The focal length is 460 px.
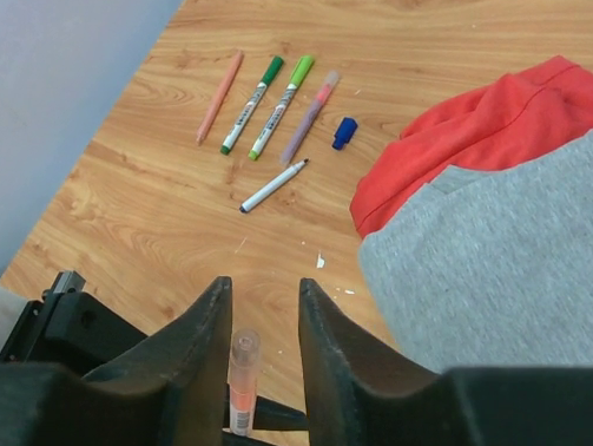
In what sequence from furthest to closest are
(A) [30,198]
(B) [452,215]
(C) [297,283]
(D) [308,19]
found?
(A) [30,198] > (D) [308,19] > (C) [297,283] > (B) [452,215]

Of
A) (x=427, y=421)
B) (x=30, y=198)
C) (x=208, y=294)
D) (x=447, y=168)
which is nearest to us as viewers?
(x=427, y=421)

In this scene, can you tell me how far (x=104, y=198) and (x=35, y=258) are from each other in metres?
0.14

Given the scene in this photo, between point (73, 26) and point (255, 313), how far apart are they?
0.56 meters

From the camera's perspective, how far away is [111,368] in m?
0.07

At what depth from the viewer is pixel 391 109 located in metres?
0.46

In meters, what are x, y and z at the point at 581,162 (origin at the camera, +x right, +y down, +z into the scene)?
(0.186, -0.040, 0.309)

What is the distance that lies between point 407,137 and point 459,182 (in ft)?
0.22

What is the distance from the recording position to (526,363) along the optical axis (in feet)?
0.91

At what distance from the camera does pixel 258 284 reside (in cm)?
43.5

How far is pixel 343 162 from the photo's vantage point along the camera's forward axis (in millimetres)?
454

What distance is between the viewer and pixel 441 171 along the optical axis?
14.47 inches

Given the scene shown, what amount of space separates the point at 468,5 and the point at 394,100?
0.13 m

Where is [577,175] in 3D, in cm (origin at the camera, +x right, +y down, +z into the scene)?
(18.2, -3.1, 30.8)

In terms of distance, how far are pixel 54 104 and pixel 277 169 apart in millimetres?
434

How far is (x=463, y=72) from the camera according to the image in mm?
437

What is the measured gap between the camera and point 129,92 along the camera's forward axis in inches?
28.19

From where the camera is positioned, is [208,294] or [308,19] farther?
[308,19]

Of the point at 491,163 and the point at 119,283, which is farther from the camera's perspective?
the point at 119,283

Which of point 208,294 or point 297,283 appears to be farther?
point 297,283

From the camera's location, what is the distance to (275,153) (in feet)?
1.65

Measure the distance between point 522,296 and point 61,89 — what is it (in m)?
0.70

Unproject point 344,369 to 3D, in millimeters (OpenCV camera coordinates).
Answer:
(8, 25, 77)
